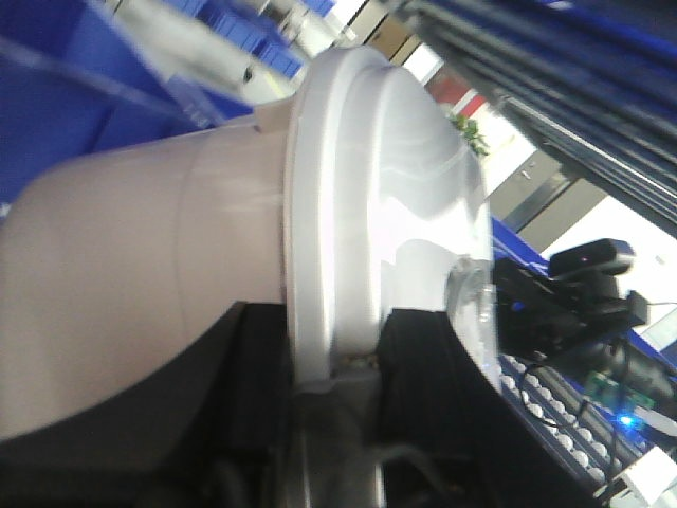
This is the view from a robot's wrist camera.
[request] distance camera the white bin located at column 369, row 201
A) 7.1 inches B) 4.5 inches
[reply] B)
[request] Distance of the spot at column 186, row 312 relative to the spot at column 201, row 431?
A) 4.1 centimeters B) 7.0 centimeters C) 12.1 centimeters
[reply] B)
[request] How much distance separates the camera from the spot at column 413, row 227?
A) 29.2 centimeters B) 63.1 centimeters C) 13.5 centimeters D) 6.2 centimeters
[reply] C)
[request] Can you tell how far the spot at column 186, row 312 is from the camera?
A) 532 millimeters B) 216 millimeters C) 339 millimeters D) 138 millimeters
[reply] D)
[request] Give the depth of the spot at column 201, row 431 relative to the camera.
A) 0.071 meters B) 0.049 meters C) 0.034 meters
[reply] A)
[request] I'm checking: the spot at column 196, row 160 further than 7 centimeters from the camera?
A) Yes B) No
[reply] A)
